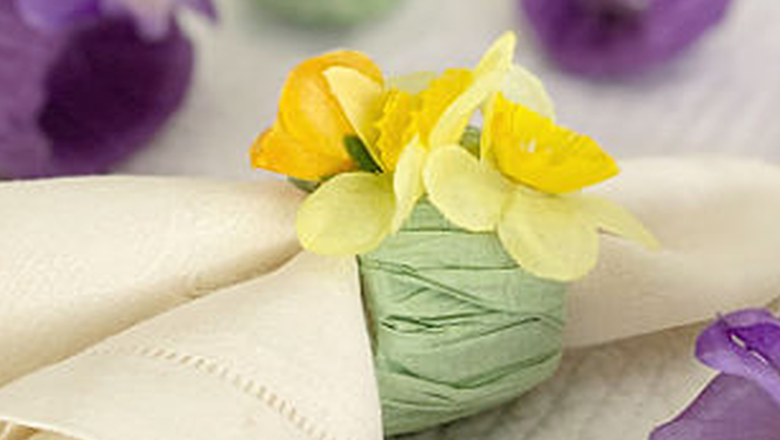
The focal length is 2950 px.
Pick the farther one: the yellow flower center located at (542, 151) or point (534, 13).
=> point (534, 13)
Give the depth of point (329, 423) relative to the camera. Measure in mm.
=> 467
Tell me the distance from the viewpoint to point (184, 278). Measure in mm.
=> 486
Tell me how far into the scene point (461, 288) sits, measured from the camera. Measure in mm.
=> 478
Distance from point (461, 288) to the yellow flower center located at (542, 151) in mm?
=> 26
